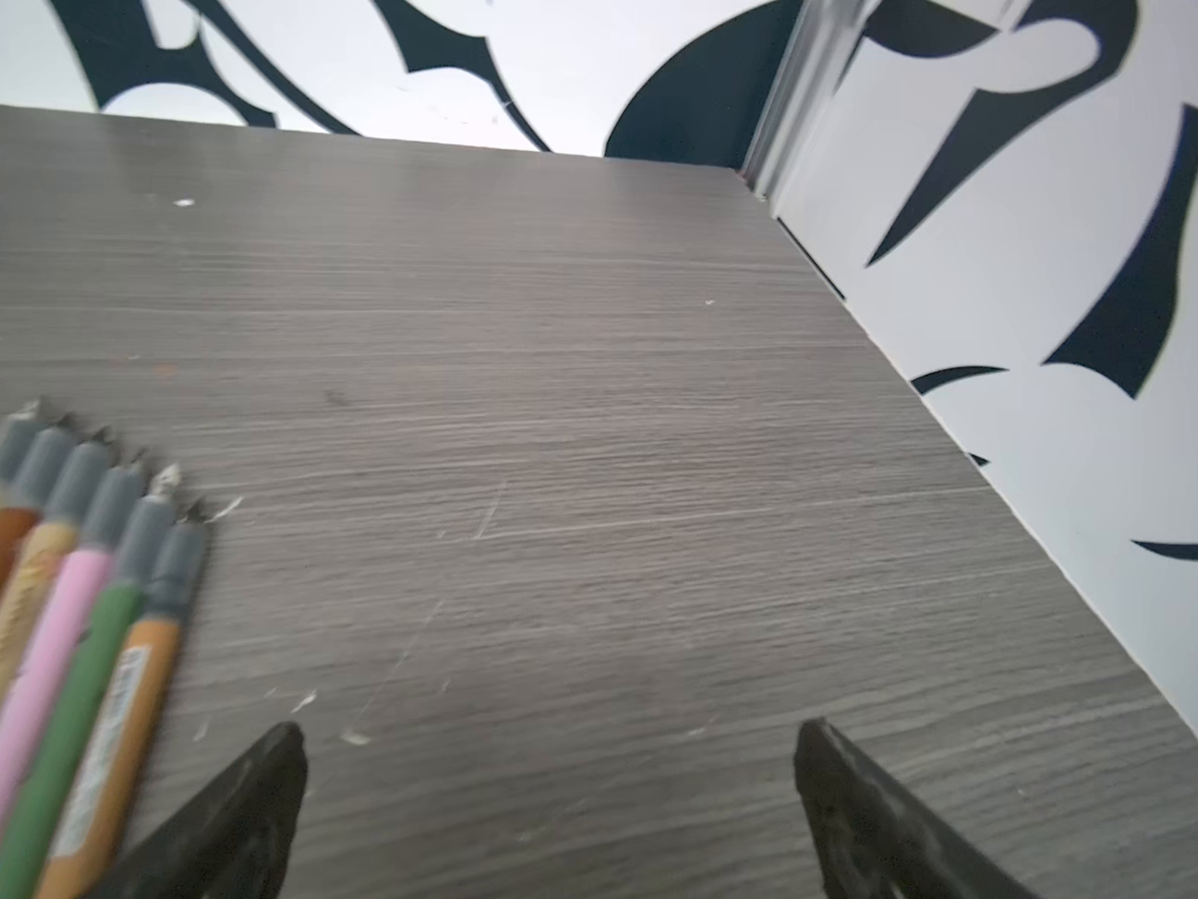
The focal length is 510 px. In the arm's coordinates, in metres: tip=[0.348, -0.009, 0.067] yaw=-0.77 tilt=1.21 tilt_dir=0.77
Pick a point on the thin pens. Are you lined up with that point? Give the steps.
Thin pens: at (21, 626)
Where the gripper would land if lowered vertically: (544, 810)
Offset right in the picture: about -0.147 m
Offset up in the picture: about 0.033 m
Picture right, in the arm's axes = (cos(yaw), sin(yaw)) = (cos(-0.77), sin(-0.77)) = (0.718, -0.696)
Picture up, in the arm's axes = (-sin(yaw), cos(yaw)) = (0.696, 0.718)
Move = offset right * picture right + offset up * picture up = -0.147 * (0.718, -0.696) + 0.033 * (0.696, 0.718) = (-0.083, 0.126) m
Target = tip + move = (0.348, -0.009) + (-0.083, 0.126) = (0.265, 0.117) m
Length of the move = sqrt((-0.083)^2 + 0.126^2) = 0.151 m
Lined up (within 0.02 m)? 0.151 >= 0.02, so no
